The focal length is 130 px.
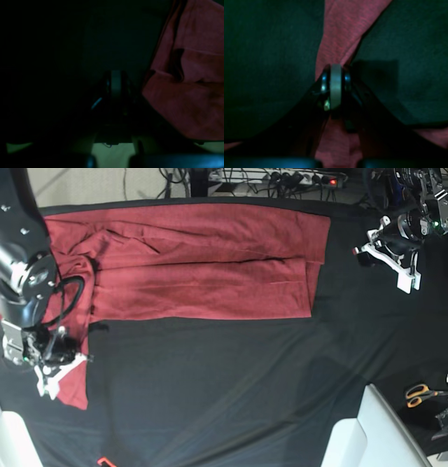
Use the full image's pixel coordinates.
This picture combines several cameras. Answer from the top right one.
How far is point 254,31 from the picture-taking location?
13.2 cm

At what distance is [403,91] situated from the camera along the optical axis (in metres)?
0.113

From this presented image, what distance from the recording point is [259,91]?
0.146 m

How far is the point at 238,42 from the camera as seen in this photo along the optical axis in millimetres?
138

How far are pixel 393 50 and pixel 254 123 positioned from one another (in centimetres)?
17.3

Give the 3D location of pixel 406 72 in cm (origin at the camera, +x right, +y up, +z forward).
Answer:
(6.1, 1.0, 10.9)

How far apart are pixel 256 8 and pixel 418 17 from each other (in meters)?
0.148

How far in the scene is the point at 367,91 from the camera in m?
0.080

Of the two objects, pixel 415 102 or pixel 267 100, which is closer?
pixel 415 102

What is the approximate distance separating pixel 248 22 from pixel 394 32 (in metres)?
0.141

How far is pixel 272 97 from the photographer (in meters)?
0.144

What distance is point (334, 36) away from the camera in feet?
0.363

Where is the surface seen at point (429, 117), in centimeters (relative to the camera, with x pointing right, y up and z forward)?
(8.4, -3.0, 11.2)

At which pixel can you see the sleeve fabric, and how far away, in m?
(343, 30), 0.107 m

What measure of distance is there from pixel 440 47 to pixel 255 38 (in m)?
0.172

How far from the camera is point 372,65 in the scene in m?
0.115

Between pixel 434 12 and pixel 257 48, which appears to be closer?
pixel 434 12
